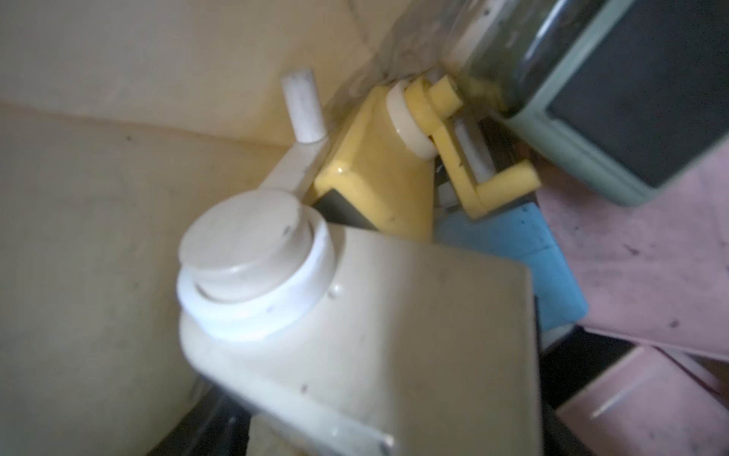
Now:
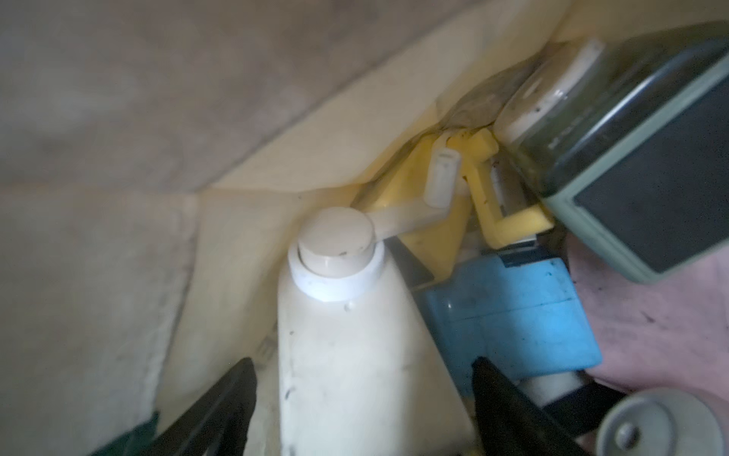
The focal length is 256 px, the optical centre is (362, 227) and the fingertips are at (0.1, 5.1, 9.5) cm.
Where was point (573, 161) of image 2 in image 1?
[541, 56]
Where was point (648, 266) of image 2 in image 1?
[643, 182]
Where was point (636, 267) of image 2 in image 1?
[628, 186]
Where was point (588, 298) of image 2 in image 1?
[566, 240]
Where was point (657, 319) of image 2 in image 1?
[642, 249]
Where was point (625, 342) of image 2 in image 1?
[610, 282]
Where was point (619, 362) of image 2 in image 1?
[606, 306]
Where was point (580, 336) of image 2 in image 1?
[562, 287]
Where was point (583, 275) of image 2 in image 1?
[556, 216]
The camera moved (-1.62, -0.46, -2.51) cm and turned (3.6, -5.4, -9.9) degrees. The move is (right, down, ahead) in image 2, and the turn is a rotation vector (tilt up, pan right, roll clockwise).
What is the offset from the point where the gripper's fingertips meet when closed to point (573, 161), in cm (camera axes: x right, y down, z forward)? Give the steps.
In image 1: (541, 56)
Lens distortion: small
Without the rotation = (541, 56) rotated by (-3.6, 5.4, 9.9) degrees = (599, 102)
Shift in y = 102 - 161 = -59 px
Pixels from centre = 102 - 227 = -125 px
Depth = (focal length * move down - pixels from centre * move ahead) / shift = (256 * (-0.46) - (-125) * (-2.51)) / (-59) = (-117.76 - 313.75) / (-59) = -431.51 / (-59) = 7.3 cm
Right of the camera = (x - centre x) * depth / focal length = (573 - 362) * 7.3 / 256 = 6.0 cm
Down from the camera = (y - centre y) * depth / focal length = (161 - 227) * 7.3 / 256 = -1.9 cm
From the fingertips = (right, down, depth) - fingertips = (6.0, -1.9, 7.3) - (0.1, 5.1, 9.5) = (5.9, -7.0, -2.2) cm
Between the fingers? no
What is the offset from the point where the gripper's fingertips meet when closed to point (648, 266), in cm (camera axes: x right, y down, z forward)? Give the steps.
In image 1: (643, 182)
Lens distortion: small
Without the rotation = (643, 182) rotated by (-3.6, 5.4, 9.9) degrees = (704, 251)
Shift in x = 704 - 648 = 56 px
Pixels from centre = 704 - 362 = 342 px
Depth = (focal length * move right - pixels from centre * move ahead) / shift = (256 * (-1.62) - 342 * (-2.51)) / 56 = (-414.72 - (-858.42)) / 56 = 443.7 / 56 = 7.9 cm
Right of the camera = (x - centre x) * depth / focal length = (648 - 362) * 7.9 / 256 = 8.8 cm
Down from the camera = (y - centre y) * depth / focal length = (266 - 227) * 7.9 / 256 = 1.2 cm
From the fingertips = (right, down, depth) - fingertips = (8.8, 1.2, 7.9) - (0.1, 5.1, 9.5) = (8.7, -3.9, -1.6) cm
Between the fingers? no
